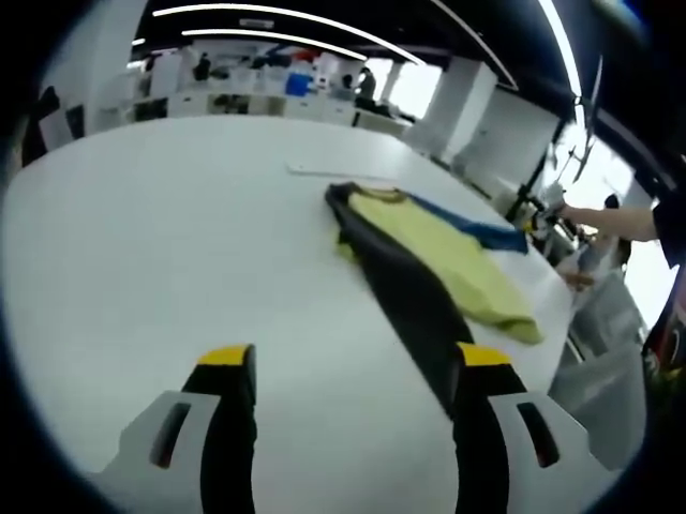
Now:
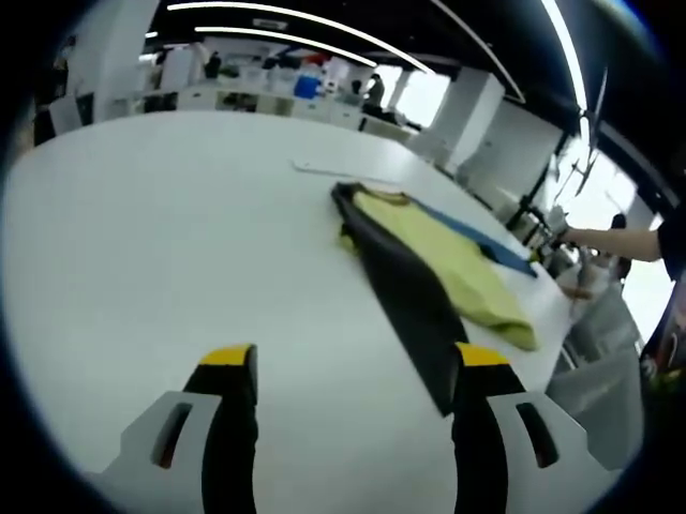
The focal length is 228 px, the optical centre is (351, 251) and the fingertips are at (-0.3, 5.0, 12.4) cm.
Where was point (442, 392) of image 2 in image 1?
[444, 392]
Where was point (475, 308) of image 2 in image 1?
[478, 308]
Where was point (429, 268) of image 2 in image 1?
[428, 268]
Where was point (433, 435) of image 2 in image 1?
[434, 435]
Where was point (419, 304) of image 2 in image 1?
[421, 308]
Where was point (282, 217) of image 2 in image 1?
[277, 225]
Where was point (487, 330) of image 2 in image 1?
[490, 327]
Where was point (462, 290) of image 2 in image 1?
[464, 290]
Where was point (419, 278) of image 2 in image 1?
[419, 280]
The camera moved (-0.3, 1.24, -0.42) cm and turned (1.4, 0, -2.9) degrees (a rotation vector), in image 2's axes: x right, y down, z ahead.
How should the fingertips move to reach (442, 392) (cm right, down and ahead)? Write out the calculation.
Same point in image 1: (444, 392)
Lens distortion: too large to triangulate
Depth by eye ~ 17.9 cm
Right of the camera ~ 9.0 cm
Down from the camera ~ 13.8 cm
Offset = (right, down, depth) - fingertips = (9.0, 13.8, 17.9) - (-0.3, 5.0, 12.4) = (9.3, 8.8, 5.5) cm
Between the fingers? no
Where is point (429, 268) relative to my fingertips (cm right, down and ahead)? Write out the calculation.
Same point in image 1: (428, 268)
Lens distortion: small
Without the rotation = (428, 268) rotated by (-1.4, 0, 2.9) degrees = (427, 277)
Parallax in y = 277 - 268 = 9 px, too small to triangulate
Depth by eye ~ 27.3 cm
Right of the camera ~ 9.7 cm
Down from the camera ~ 2.0 cm
Offset = (right, down, depth) - fingertips = (9.7, 2.0, 27.3) - (-0.3, 5.0, 12.4) = (10.0, -3.0, 14.9) cm
Between the fingers? no
